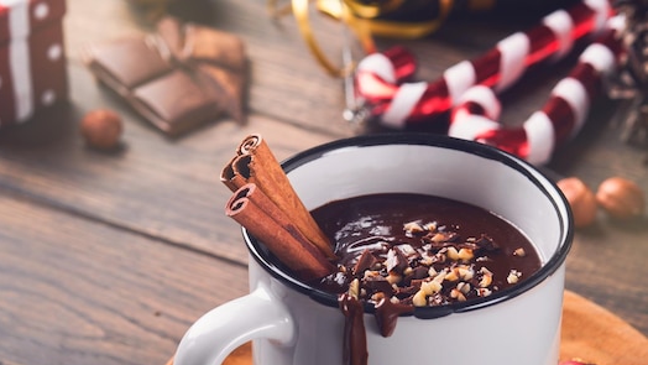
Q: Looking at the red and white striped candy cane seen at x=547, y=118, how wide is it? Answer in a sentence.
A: Measured across, the red and white striped candy cane seen at x=547, y=118 comes to 3.5 centimeters.
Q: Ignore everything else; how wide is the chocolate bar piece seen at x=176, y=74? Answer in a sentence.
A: The width of the chocolate bar piece seen at x=176, y=74 is 4.5 centimeters.
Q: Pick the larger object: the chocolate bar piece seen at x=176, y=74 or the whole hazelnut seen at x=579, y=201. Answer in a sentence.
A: Taking the chocolate bar piece seen at x=176, y=74 and the whole hazelnut seen at x=579, y=201 at their real sizes, the bigger is the chocolate bar piece.
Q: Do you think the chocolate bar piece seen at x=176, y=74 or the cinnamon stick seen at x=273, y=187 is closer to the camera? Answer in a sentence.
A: Measured from the camera, the closer of the chocolate bar piece seen at x=176, y=74 and the cinnamon stick seen at x=273, y=187 is the cinnamon stick.
